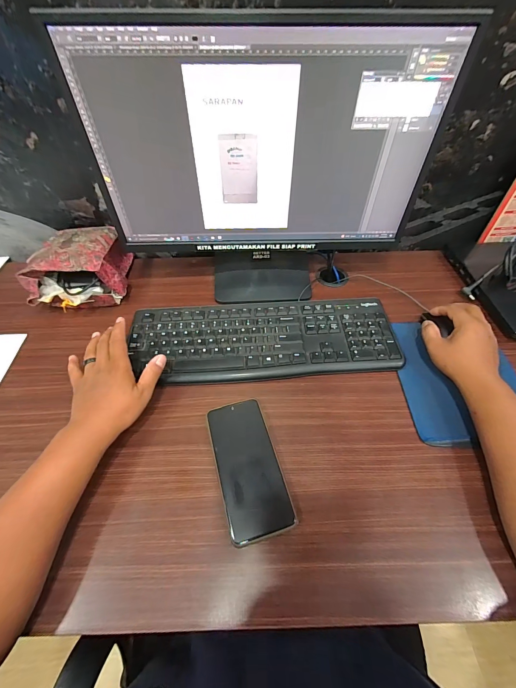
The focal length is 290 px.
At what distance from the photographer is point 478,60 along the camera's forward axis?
16.84 inches

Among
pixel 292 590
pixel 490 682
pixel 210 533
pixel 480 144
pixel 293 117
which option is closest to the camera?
pixel 292 590

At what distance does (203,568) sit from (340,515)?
6.33 inches

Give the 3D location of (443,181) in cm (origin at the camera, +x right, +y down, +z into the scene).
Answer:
(35.8, -31.4, 56.2)

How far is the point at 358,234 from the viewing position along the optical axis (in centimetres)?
51.8

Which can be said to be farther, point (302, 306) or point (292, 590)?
point (302, 306)

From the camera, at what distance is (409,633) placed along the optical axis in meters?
0.493

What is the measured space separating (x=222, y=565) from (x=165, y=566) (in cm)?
6.3

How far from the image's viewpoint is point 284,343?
0.468 metres

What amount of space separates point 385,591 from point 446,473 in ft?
0.503

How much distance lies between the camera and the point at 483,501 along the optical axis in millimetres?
344

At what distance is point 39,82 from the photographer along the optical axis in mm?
428

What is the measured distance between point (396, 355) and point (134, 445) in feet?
1.330

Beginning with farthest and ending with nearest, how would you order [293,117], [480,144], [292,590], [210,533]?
[480,144] → [293,117] → [210,533] → [292,590]

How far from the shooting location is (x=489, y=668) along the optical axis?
29.48 inches

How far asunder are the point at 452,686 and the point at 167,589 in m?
1.028

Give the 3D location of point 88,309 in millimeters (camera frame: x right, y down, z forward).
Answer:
(-322, -66, 553)

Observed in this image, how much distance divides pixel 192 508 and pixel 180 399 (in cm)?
14.6

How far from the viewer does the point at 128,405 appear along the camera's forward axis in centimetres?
36.9

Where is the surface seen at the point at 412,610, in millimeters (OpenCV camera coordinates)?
(152, 262, 286)

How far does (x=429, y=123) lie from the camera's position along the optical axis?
397 millimetres

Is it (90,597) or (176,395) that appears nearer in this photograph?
(90,597)

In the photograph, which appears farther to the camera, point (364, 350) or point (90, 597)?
point (364, 350)
